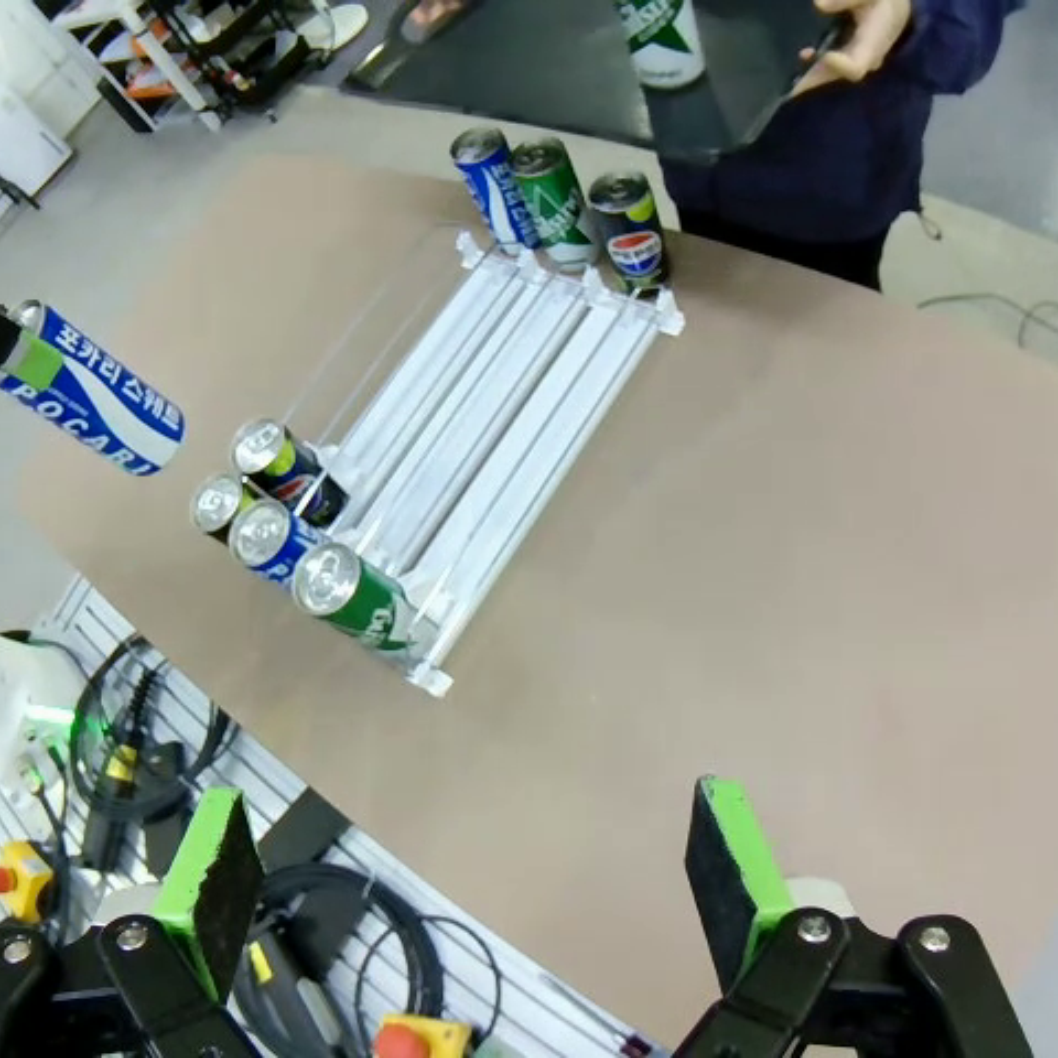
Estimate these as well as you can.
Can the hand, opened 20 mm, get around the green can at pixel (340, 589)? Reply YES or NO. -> NO.
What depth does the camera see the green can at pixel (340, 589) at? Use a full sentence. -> The green can at pixel (340, 589) has a depth from the camera of 511 mm.
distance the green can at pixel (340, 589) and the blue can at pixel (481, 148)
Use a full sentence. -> The direct distance between the green can at pixel (340, 589) and the blue can at pixel (481, 148) works out to 401 mm.
